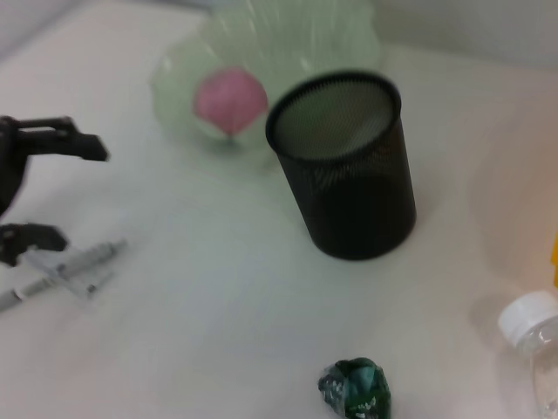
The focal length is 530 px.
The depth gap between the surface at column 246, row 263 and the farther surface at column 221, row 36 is 15.6 cm.
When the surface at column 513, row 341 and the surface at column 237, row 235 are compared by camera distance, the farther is the surface at column 237, row 235.
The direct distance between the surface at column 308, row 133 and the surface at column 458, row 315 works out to 15.3 cm.
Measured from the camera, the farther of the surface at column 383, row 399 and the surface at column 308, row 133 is the surface at column 308, row 133.
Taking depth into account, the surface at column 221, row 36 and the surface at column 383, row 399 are 40.9 cm apart.
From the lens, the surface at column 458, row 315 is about 32.2 cm away.
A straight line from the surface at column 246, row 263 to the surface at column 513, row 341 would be 19.1 cm long.
